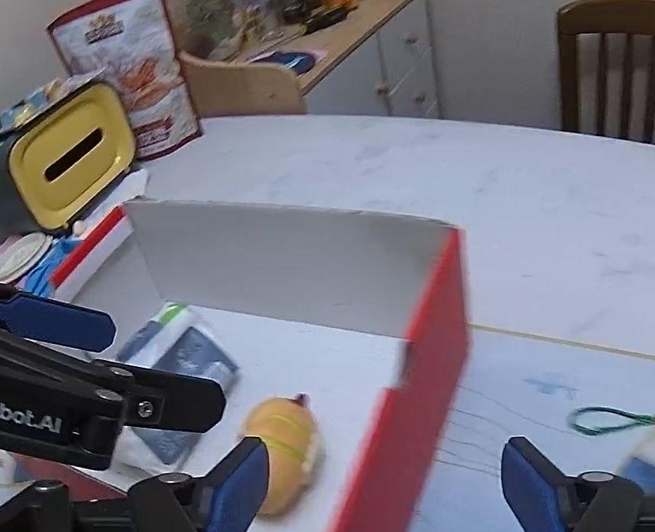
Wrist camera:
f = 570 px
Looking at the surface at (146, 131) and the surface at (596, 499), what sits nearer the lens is the surface at (596, 499).
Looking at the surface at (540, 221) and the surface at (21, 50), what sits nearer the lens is the surface at (540, 221).
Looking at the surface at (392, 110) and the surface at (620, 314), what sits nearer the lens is the surface at (620, 314).
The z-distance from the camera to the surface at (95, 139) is 64.5 centimeters.
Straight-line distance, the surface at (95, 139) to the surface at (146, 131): 8.4 centimeters.
